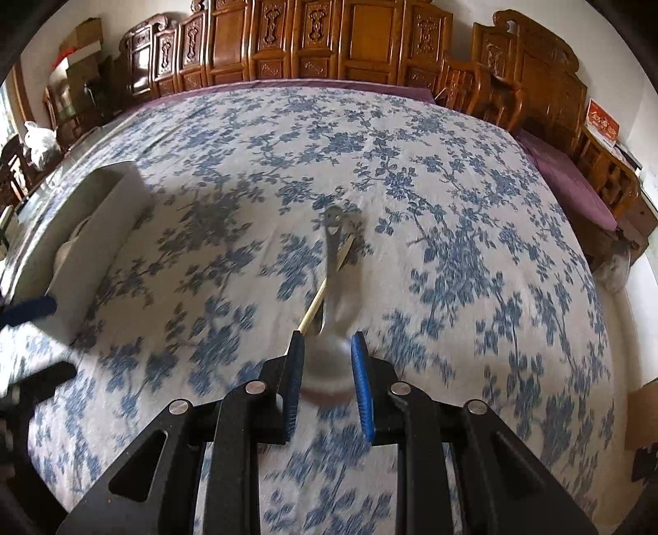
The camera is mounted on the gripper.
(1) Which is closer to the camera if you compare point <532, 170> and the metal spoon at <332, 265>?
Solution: metal spoon at <332, 265>
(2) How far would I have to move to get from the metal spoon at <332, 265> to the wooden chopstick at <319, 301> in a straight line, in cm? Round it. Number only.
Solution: 3
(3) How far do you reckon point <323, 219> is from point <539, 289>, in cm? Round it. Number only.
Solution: 22
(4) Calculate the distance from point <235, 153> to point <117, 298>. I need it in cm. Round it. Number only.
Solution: 22
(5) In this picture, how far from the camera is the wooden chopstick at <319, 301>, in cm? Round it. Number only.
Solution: 17
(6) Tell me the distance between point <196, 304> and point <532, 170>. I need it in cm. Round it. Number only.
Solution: 53
